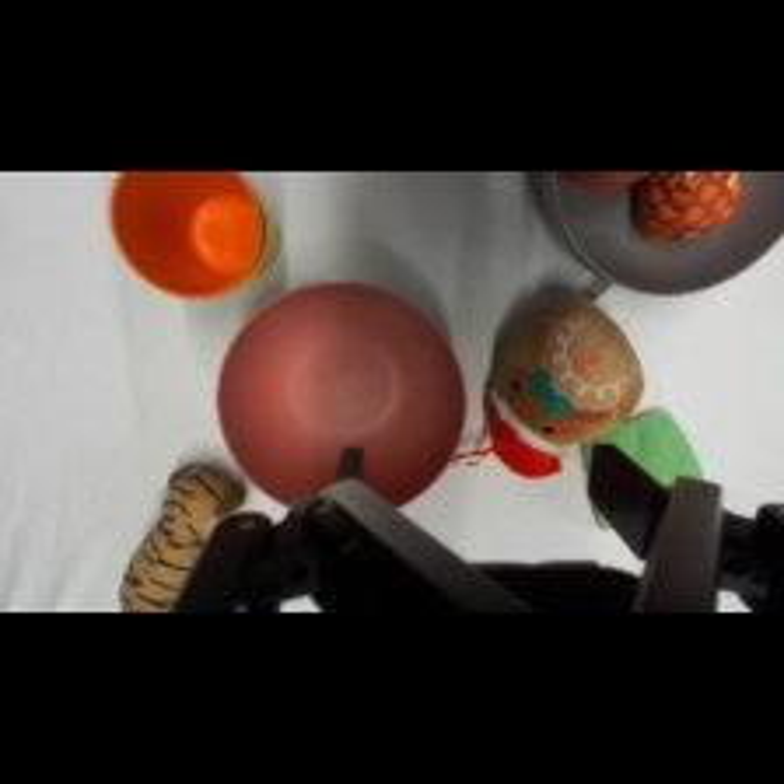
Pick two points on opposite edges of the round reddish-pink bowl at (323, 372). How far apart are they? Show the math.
Actual span ≈ 17.3 cm
Edge pixels: (222, 390), (463, 398)
Span in the image = √((463 − 222)² + (398 − 390)²) = 241 px
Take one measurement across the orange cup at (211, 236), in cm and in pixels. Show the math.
Actual span ≈ 8.3 cm
Edge pixels: (117, 236), (271, 236)
Span in the image = 271 − 117 = 154 px
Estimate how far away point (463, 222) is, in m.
0.33
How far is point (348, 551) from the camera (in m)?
0.09
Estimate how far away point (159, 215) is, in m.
0.27
